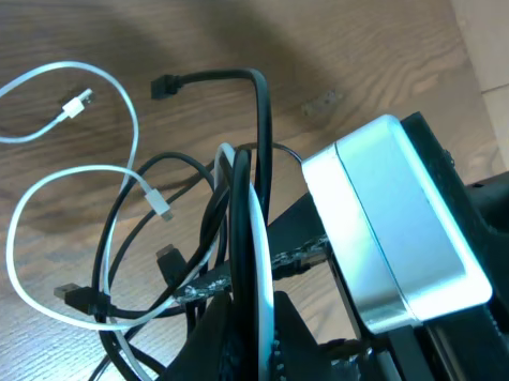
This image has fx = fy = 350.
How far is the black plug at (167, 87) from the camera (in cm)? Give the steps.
Real span ~ 2.8 cm
Edge pixels: (151, 87), (181, 87)
Span in the image = 181 - 151 = 30 px
Depth = focal length * real span / span in the image = 350 * 2.8 / 30 = 32.7 cm
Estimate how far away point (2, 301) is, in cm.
23.6
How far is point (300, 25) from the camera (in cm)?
44.9
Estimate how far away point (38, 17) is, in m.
0.273
